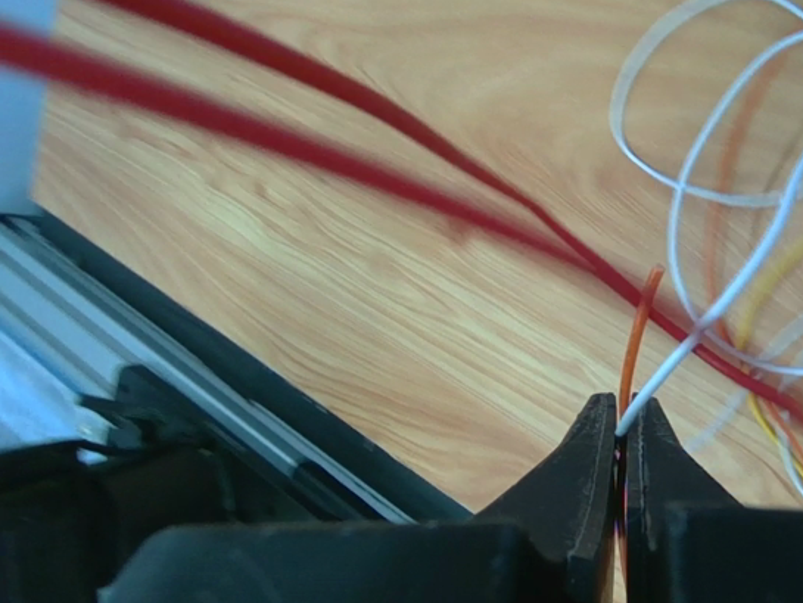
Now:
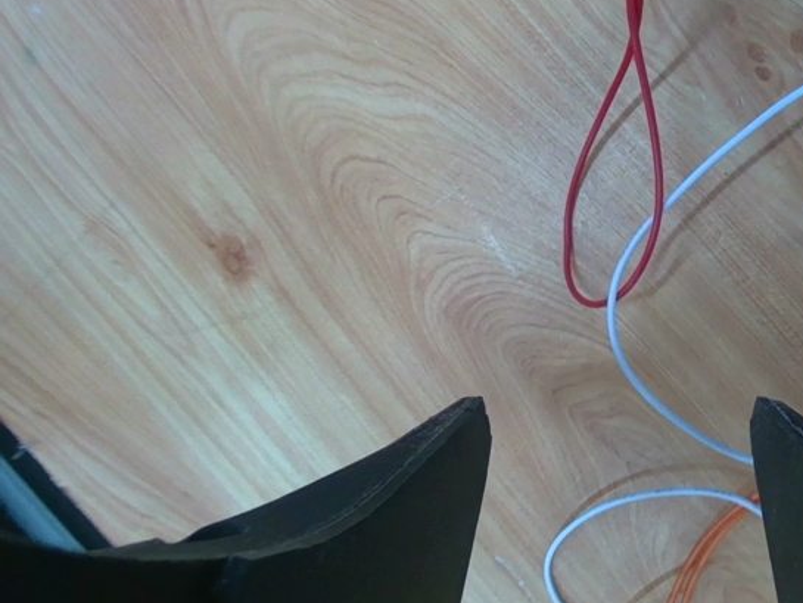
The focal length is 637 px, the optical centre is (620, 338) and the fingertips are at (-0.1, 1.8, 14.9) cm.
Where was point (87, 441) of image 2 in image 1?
[406, 416]
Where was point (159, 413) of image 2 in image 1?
[441, 369]
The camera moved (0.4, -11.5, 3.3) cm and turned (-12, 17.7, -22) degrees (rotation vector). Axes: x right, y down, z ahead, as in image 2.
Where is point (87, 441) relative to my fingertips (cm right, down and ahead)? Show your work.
In image 1: (406, 416)
Lens distortion: small
Corrected for the turn = (406, 416) rotated by (12, -17.7, 22) degrees = (164, 141)
Shift in y = 141 − 441 = -300 px
Pixels from centre = 141 − 338 = -197 px
Depth = (focal length × move down − pixels from centre × move ahead) / shift = (637 × (-11.5) − (-197) × 3.3) / (-300) = (-7325.5 − (-650.1)) / (-300) = -6675.4 / (-300) = 22.3 cm
Right of the camera ≈ -18.9 cm
Down from the camera ≈ 3.6 cm
From the fingertips = (right, down, depth) − fingertips = (-18.9, 3.6, 22.3) − (-0.1, 1.8, 14.9) = (-18.8, 1.8, 7.4) cm
Between the fingers? no
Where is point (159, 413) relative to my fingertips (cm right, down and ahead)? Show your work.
In image 1: (441, 369)
Lens distortion: small
Corrected for the turn = (441, 369) rotated by (12, -17.7, 22) degrees = (226, 106)
Shift in y = 106 − 413 = -307 px
Pixels from centre = 106 − 338 = -232 px
Depth = (focal length × move down − pixels from centre × move ahead) / shift = (637 × (-11.5) − (-232) × 3.3) / (-307) = (-7325.5 − (-765.6)) / (-307) = -6559.9 / (-307) = 21.4 cm
Right of the camera ≈ -15.7 cm
Down from the camera ≈ 2.5 cm
From the fingertips = (right, down, depth) − fingertips = (-15.7, 2.5, 21.4) − (-0.1, 1.8, 14.9) = (-15.6, 0.7, 6.5) cm
Between the fingers? no
